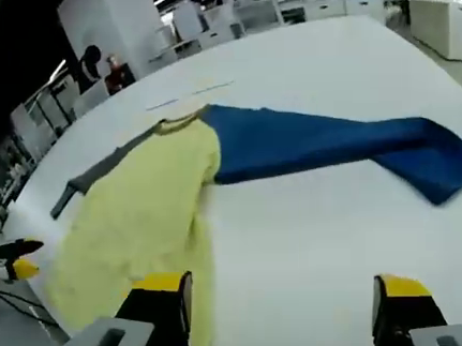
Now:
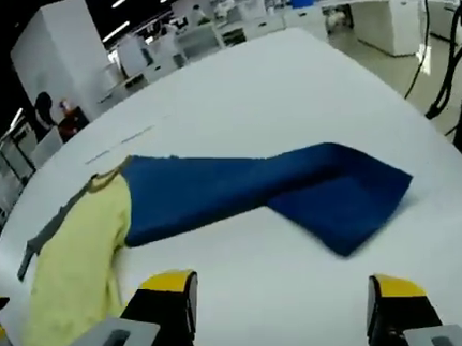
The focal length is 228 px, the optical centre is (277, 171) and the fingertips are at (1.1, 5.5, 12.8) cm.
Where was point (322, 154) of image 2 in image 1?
[417, 126]
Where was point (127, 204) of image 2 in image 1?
[214, 144]
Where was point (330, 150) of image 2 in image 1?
[423, 124]
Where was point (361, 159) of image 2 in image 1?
[447, 135]
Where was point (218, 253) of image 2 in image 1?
[317, 198]
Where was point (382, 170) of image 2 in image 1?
[461, 146]
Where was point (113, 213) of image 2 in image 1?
[198, 152]
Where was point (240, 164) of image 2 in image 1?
[340, 123]
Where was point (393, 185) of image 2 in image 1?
out of view
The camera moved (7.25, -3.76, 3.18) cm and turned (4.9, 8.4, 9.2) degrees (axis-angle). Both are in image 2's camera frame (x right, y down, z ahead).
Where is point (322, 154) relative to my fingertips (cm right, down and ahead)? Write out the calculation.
Match in image 1: (417, 126)
Lens distortion: too large to triangulate
Depth by eye: about 21.0 cm
Right of the camera = (x - centre x) * depth / focal length = (322 - 277) * 21.0 / 228 = 4.1 cm
Down from the camera = (y - centre y) * depth / focal length = (154 - 171) * 21.0 / 228 = -1.6 cm
From the fingertips = (right, down, depth) - fingertips = (4.1, -1.6, 21.0) - (1.1, 5.5, 12.8) = (3.0, -7.1, 8.2) cm
Between the fingers? no
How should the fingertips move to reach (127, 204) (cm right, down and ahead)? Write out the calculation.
Match in image 1: (214, 144)
Lens distortion: too large to triangulate
Depth by eye: about 26.2 cm
Right of the camera: about -20.7 cm
Down from the camera: about 4.5 cm
From the fingertips = (right, down, depth) - fingertips = (-20.7, 4.5, 26.2) - (1.1, 5.5, 12.8) = (-21.8, -1.0, 13.4) cm
Between the fingers? no
